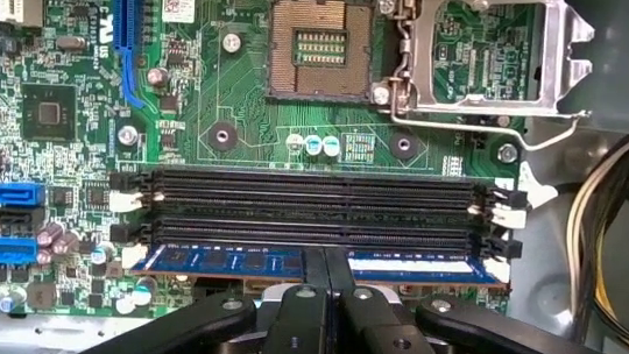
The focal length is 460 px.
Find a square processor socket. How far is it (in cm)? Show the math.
Location: (319, 36)
Endpoints: (270, 46), (369, 51)
Apparent size = √((369 - 270)² + (51 - 46)²) = 99 px
Real size ≈ 4.0 cm
Depth = focal length × real size / apparent size = 460 × 4.0 / 99 = 18.6 cm
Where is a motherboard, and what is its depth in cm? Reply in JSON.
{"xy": [167, 26], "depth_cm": 18.5}
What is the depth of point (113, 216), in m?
0.192
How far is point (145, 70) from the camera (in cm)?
18.6
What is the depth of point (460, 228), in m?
0.187
